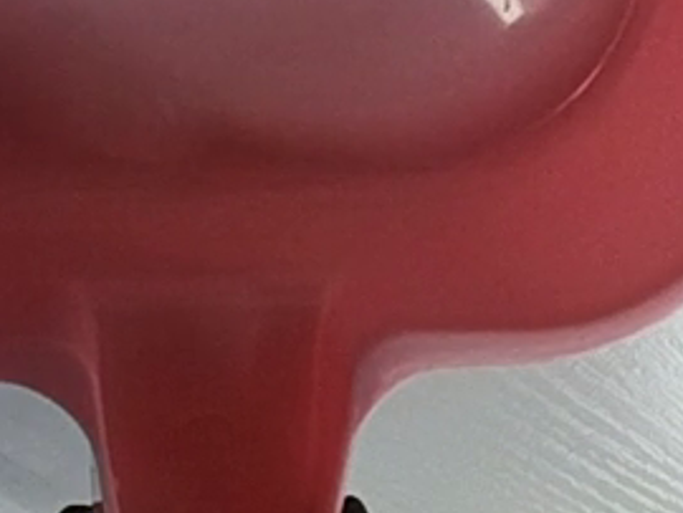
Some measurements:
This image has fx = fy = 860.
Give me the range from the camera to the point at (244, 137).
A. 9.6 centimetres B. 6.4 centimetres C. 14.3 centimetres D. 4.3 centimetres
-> A. 9.6 centimetres
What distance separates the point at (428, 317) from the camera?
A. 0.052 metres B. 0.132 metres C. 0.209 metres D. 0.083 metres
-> D. 0.083 metres
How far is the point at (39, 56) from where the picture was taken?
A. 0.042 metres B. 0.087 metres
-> B. 0.087 metres
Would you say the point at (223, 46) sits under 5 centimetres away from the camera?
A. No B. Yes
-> A. No
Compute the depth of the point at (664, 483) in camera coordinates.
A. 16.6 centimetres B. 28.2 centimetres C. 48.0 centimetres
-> A. 16.6 centimetres
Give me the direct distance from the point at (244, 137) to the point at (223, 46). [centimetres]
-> 1.1 centimetres
